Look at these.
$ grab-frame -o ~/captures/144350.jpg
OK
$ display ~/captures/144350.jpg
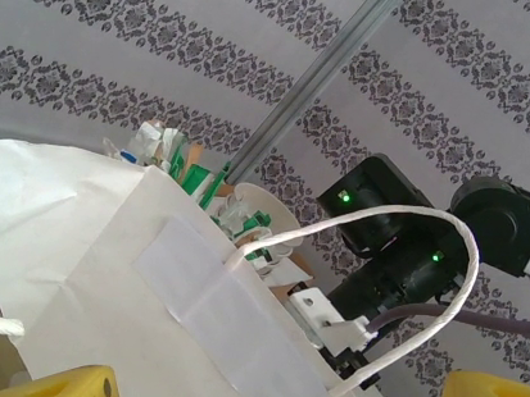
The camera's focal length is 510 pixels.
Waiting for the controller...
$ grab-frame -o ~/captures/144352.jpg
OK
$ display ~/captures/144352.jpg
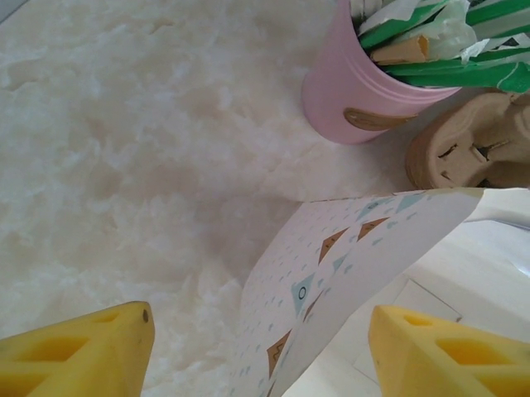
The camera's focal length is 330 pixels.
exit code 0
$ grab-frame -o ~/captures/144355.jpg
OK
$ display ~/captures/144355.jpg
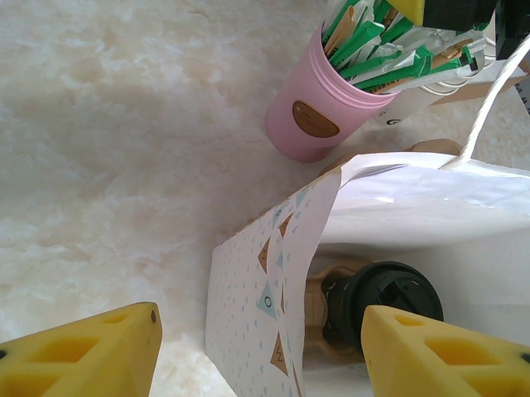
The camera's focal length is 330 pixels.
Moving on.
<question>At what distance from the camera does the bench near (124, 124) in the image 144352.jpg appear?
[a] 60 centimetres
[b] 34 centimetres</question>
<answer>[b] 34 centimetres</answer>
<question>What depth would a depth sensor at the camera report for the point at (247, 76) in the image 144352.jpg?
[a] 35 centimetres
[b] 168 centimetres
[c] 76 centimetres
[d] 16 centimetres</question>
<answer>[a] 35 centimetres</answer>
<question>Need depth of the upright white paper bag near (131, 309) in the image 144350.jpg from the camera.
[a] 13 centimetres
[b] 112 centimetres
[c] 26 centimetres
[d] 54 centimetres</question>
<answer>[c] 26 centimetres</answer>
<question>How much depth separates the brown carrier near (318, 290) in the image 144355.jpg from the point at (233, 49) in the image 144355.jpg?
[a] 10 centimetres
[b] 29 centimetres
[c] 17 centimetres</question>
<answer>[a] 10 centimetres</answer>
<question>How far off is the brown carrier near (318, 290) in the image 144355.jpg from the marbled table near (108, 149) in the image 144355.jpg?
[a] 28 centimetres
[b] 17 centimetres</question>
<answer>[a] 28 centimetres</answer>
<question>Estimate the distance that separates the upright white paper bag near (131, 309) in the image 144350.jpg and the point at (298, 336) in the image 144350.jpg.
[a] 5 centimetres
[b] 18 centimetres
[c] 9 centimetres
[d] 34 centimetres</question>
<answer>[c] 9 centimetres</answer>
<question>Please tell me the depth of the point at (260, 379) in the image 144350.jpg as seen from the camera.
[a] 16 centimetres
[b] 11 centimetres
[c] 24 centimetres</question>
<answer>[c] 24 centimetres</answer>
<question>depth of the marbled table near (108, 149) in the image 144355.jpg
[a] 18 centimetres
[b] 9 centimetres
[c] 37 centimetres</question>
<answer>[c] 37 centimetres</answer>
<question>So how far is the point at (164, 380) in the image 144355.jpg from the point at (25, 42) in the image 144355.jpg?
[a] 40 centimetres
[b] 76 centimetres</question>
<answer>[a] 40 centimetres</answer>
